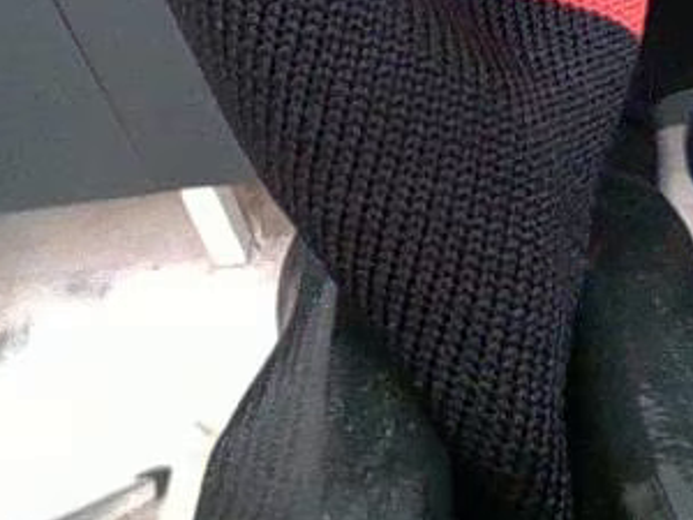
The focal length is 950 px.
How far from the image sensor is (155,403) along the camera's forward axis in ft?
3.192

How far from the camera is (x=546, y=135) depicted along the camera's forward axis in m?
0.062

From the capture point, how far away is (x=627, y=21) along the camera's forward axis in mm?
67

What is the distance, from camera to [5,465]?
0.964 metres

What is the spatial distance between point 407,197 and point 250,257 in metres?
0.976

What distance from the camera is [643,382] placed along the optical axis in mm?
60

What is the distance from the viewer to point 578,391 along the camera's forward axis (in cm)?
6.3

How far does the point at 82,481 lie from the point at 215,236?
0.269 m

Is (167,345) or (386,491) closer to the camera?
(386,491)

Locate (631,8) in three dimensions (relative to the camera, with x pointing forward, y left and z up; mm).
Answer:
(68, -22, 19)

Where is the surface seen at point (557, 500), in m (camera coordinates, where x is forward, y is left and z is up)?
(0.062, -0.014, -0.016)

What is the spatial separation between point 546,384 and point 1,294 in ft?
3.670

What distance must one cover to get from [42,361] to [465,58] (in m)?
1.034

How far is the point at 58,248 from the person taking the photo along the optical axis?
3.700 feet

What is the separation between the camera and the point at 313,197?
61mm

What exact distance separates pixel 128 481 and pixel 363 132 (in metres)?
0.915

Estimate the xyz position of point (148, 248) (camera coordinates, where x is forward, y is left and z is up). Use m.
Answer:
(1.100, 0.226, 0.015)

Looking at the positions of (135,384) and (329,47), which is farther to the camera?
(135,384)

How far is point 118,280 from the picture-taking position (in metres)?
1.080
